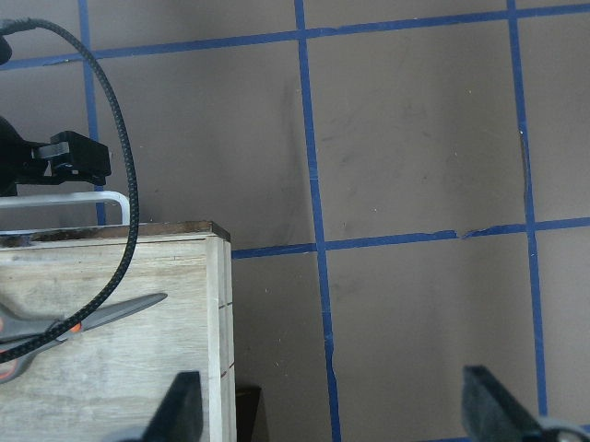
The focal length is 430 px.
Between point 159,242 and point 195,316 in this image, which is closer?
point 159,242

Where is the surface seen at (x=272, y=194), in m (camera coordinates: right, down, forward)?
(-0.026, -0.031, 0.479)

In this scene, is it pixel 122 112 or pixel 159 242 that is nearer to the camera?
pixel 159 242

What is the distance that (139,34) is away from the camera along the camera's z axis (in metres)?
0.475

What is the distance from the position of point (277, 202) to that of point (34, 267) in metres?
0.243

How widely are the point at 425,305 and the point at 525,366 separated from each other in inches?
5.26

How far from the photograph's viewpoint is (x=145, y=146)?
1.570 ft

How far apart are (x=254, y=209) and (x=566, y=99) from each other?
1.209 ft

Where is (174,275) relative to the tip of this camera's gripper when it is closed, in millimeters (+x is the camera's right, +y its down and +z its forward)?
(-120, -11, 219)

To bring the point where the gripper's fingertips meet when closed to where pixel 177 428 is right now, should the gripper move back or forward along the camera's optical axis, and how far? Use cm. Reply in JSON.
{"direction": "back", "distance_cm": 4.2}

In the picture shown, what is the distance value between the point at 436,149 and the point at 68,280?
1.296ft

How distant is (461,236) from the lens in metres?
0.480

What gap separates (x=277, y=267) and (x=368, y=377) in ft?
0.531

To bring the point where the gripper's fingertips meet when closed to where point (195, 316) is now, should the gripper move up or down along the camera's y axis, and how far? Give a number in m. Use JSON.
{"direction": "down", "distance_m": 0.024}

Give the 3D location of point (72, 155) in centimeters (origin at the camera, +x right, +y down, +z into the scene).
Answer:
(-17.3, -5.2, 33.1)

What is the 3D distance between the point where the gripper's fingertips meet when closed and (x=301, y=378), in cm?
34.6

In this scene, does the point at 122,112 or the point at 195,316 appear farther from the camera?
the point at 122,112

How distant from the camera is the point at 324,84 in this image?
47.5cm

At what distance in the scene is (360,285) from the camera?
1.581 feet

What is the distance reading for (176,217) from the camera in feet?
1.577

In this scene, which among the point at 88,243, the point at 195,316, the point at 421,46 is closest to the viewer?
the point at 88,243

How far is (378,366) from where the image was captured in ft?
1.589

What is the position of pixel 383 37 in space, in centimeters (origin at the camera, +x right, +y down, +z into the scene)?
(9.7, -20.6, 47.4)

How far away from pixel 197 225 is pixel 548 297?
0.401m

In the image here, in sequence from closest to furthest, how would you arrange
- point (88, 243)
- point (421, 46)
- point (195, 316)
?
point (88, 243) → point (195, 316) → point (421, 46)

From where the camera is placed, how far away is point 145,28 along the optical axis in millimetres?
474

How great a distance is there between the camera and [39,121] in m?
0.478
